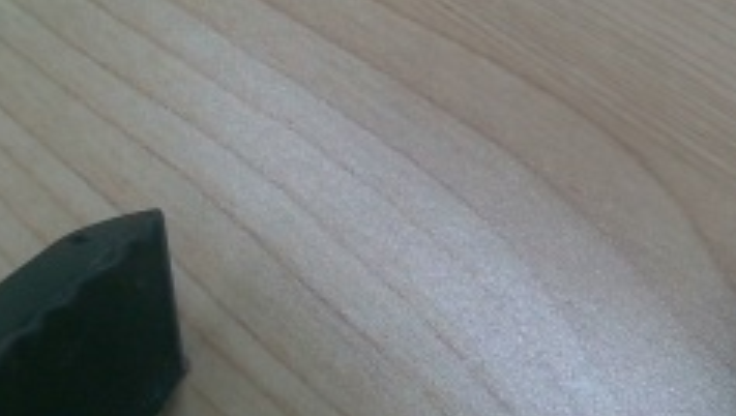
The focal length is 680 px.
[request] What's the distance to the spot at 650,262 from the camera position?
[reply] approximately 99 millimeters
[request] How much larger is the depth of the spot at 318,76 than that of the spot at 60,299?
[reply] approximately 53 millimeters
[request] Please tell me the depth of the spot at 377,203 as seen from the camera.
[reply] approximately 108 millimeters
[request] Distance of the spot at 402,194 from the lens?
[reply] approximately 108 millimeters
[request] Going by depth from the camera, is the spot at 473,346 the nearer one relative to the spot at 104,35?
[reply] yes
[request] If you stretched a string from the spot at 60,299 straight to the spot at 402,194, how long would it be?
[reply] approximately 55 millimeters
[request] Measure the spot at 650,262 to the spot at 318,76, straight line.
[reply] approximately 64 millimeters
